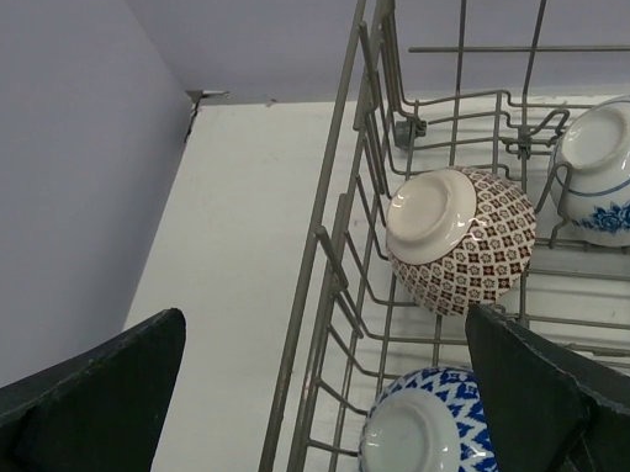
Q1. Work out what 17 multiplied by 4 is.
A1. 17 multiplied by 4 is 68.

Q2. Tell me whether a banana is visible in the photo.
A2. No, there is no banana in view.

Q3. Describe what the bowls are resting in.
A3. The bowls are resting in a grey metal wire rack.

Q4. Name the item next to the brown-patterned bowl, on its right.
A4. A white bowl with a blue floral design is to the right of the brown-patterned bowl.

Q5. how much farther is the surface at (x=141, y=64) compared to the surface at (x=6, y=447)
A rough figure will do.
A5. The difference in camera distance, the surface at (x=141, y=64) minus the surface at (x=6, y=447), is 18 inches.

